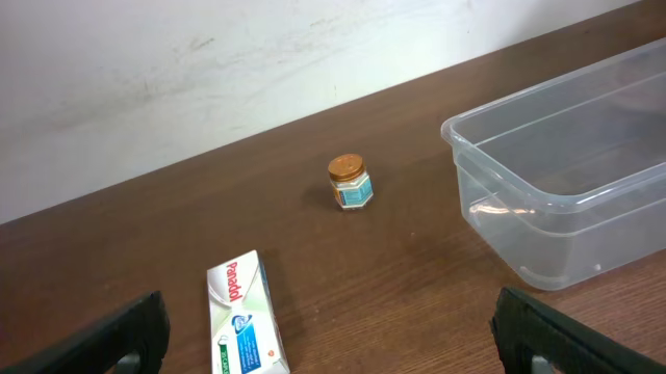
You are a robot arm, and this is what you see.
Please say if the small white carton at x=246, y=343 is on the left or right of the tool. Left.
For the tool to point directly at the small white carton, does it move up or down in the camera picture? Down.
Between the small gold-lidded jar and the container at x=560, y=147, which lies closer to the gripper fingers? The small gold-lidded jar.
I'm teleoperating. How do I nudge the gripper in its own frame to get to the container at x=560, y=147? Right by 22.2 cm, down by 3.7 cm and forward by 24.3 cm.
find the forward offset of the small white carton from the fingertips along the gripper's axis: Roughly 10.1 cm.
